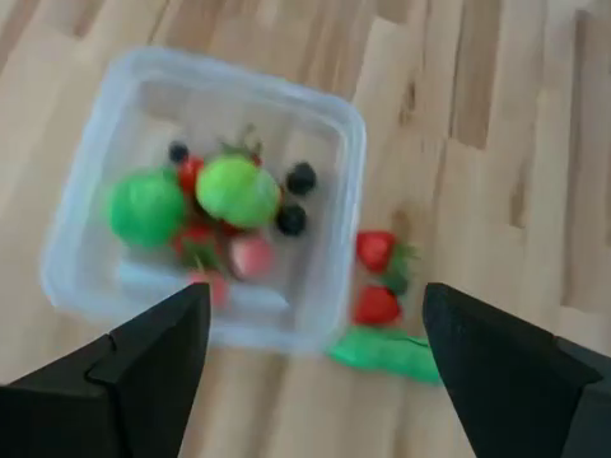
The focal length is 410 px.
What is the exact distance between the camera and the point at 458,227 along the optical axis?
37.4 centimetres

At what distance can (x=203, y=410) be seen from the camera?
0.275 meters

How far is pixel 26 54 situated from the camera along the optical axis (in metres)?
0.313

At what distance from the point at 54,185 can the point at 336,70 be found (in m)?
0.257

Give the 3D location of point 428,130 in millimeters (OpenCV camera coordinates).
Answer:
(114, -92, 391)

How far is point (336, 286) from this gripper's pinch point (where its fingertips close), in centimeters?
20.2

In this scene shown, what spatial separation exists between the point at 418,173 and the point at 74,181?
27.7 cm

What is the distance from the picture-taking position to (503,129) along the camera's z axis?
1.358 ft

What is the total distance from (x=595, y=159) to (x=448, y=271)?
0.722ft

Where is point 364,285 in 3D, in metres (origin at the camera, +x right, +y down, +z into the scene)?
(0.045, 0.044, 0.321)

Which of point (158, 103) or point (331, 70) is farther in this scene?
point (331, 70)

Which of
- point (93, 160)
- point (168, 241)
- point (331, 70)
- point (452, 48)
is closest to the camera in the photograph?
point (93, 160)

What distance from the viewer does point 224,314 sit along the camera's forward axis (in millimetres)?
291

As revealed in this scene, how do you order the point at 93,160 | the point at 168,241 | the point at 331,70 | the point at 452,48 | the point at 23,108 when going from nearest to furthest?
1. the point at 93,160
2. the point at 168,241
3. the point at 23,108
4. the point at 331,70
5. the point at 452,48

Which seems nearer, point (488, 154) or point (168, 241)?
point (168, 241)

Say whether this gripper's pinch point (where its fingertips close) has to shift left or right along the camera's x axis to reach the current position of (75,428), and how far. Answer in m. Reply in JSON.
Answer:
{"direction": "left", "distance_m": 0.033}

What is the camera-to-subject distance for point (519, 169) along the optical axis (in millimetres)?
407

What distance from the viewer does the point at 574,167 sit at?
42.4 cm

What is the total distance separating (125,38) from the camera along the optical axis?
0.337m

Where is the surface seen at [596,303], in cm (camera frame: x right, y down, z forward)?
(26.7, 6.9, 38.6)

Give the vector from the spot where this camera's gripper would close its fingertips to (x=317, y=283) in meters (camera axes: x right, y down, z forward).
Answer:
(0.003, 0.021, 0.206)

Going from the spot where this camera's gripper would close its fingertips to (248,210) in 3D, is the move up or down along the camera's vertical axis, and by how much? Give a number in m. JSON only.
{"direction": "up", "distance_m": 0.033}

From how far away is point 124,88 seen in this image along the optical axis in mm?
257

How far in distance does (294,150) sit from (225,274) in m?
0.116

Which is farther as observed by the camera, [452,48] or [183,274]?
[452,48]

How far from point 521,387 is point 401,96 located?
1.174ft

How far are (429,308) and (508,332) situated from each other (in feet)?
0.093
